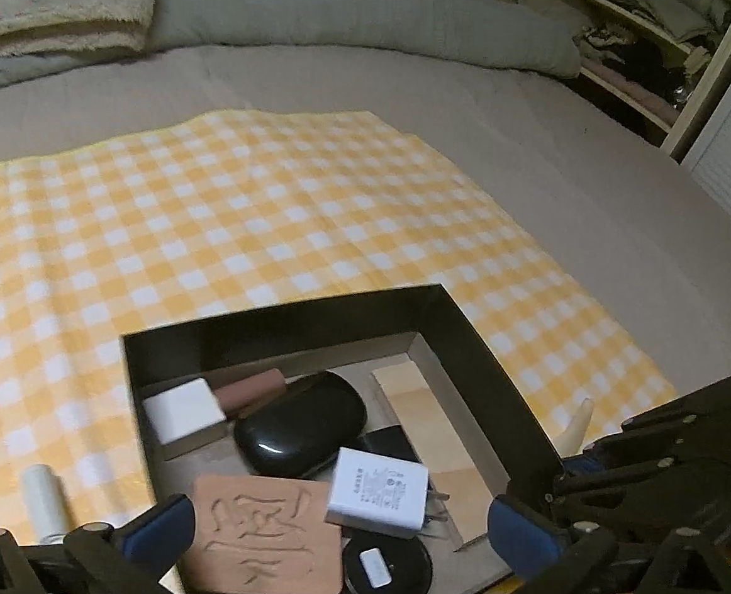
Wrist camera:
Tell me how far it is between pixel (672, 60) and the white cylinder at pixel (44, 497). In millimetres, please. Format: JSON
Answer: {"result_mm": 1760}
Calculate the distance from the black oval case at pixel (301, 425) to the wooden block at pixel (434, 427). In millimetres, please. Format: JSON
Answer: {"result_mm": 83}
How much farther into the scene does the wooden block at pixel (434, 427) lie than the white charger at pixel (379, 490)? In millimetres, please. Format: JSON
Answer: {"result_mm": 67}
